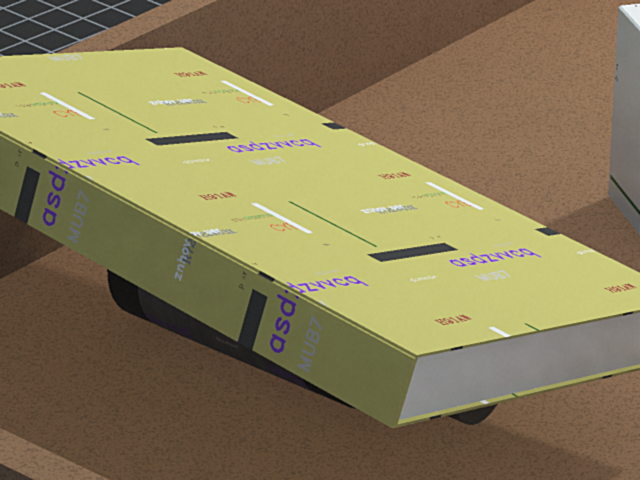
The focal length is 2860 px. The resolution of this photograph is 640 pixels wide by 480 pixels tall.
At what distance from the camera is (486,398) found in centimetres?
87.5

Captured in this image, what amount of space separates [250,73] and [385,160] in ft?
0.51

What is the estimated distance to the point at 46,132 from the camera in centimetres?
93.1

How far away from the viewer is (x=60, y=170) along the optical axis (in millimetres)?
904

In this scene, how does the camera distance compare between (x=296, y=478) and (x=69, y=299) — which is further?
(x=69, y=299)

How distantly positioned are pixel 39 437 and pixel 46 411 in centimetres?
1.7

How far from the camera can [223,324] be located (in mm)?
869

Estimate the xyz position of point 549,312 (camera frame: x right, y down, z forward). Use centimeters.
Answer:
(7.2, 2.3, 89.8)

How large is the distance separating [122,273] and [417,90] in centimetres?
34.8

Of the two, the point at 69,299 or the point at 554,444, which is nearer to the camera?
the point at 554,444

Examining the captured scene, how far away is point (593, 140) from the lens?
1.17 metres

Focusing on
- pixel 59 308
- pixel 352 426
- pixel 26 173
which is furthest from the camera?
pixel 59 308

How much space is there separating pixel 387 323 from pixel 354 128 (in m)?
0.34

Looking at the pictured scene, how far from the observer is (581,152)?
1163 mm

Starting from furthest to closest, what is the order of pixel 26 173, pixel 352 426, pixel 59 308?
pixel 59 308 > pixel 352 426 > pixel 26 173

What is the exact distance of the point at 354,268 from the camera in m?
0.89

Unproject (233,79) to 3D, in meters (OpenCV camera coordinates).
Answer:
(-0.032, -0.059, 1.055)

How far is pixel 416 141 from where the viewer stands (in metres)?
1.17

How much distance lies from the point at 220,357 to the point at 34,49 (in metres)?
0.29

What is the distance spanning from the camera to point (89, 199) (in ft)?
2.94

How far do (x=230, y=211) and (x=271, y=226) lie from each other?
0.01 metres

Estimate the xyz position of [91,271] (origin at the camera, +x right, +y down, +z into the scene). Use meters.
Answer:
(-0.086, 0.012, 1.073)

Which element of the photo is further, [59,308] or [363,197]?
[59,308]
